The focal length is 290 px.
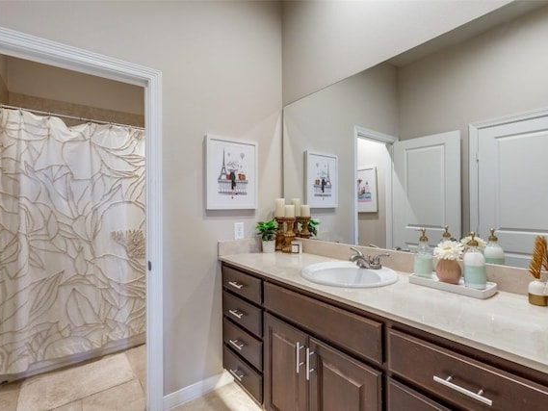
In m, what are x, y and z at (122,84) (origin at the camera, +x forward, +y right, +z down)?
(2.90, -1.48, -1.19)

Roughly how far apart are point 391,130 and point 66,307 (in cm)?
270

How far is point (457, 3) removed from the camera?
4.27ft

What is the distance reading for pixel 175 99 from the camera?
184cm

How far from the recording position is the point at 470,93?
49.9 inches

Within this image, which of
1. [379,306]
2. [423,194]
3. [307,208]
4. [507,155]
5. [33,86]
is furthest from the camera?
[33,86]

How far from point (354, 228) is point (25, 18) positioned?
80.4 inches

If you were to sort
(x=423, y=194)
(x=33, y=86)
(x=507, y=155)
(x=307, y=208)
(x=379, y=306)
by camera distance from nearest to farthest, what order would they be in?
(x=379, y=306) < (x=507, y=155) < (x=423, y=194) < (x=307, y=208) < (x=33, y=86)

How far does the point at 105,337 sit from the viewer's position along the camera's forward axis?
2.46 metres

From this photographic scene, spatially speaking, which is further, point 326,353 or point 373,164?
point 373,164

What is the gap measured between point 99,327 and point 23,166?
1375 mm

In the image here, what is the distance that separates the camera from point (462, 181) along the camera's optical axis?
1.32 m

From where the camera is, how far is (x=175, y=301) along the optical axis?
183 cm

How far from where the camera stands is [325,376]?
1180 millimetres

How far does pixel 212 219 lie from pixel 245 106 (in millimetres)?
867

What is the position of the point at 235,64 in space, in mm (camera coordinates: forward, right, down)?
(2088, -273, -1010)

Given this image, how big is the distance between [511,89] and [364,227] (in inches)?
38.5

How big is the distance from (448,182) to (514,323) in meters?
0.73

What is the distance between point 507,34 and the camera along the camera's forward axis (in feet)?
3.80

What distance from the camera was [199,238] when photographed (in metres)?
1.92

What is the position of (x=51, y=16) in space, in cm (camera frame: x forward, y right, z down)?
(149, -111, -94)

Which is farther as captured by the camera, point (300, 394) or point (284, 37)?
point (284, 37)
